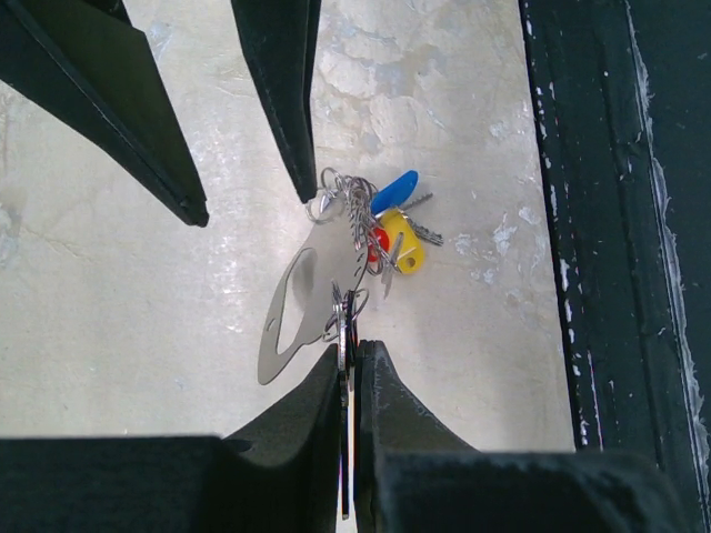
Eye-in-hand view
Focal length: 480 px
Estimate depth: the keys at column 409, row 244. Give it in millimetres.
It's roughly 291 millimetres from the lens.
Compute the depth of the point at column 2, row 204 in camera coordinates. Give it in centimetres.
I'd estimate 33.7 centimetres.
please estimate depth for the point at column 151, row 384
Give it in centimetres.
It's 30.8 centimetres away.
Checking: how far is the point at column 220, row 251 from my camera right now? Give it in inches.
About 12.3 inches from the camera.
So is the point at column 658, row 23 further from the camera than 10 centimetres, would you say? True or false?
true
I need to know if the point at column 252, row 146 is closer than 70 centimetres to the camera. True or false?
true
